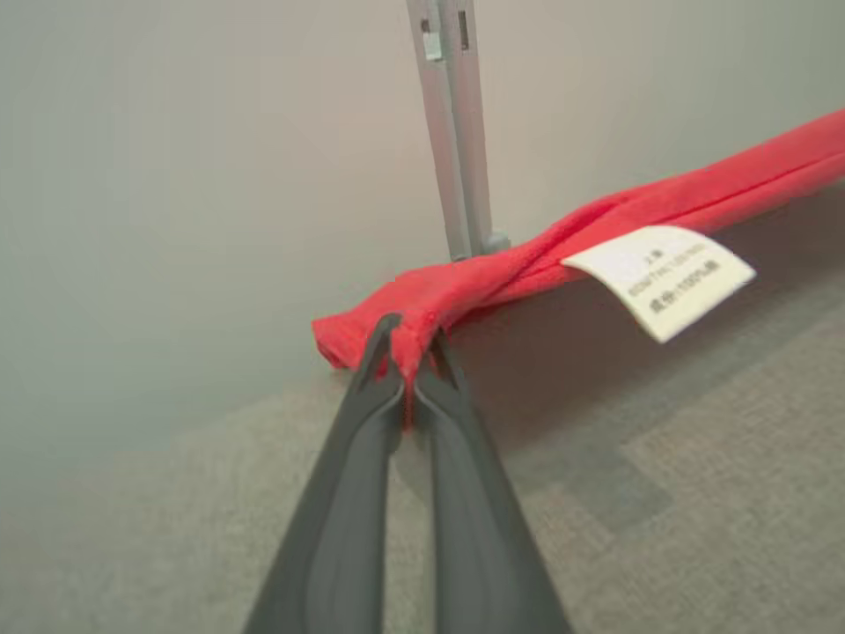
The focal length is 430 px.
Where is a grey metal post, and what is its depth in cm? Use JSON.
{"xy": [458, 133], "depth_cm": 47.7}
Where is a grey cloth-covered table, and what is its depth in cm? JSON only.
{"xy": [756, 458], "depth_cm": 14.6}
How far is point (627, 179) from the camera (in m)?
0.58
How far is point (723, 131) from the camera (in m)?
0.59
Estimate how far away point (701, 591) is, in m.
0.12
